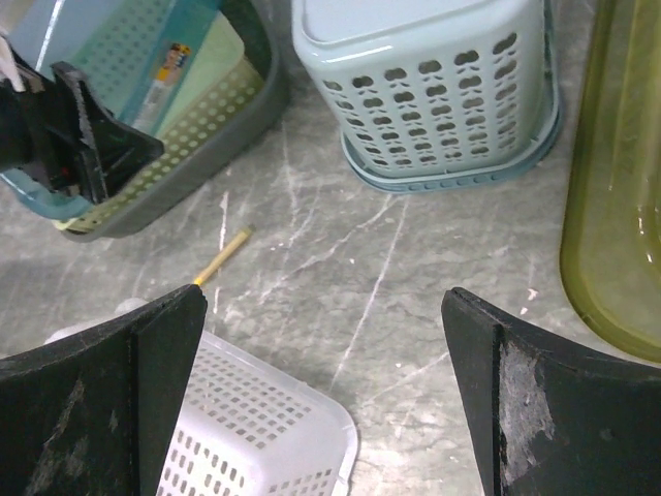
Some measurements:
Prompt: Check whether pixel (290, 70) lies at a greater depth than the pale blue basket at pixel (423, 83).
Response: Yes

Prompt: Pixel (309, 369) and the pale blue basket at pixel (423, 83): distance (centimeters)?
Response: 27.9 centimeters

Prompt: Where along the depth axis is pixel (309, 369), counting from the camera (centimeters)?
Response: 40.0 centimeters

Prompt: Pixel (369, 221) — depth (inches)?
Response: 16.0 inches

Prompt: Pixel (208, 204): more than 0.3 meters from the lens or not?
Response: Yes

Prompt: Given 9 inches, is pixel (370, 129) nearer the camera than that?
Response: No

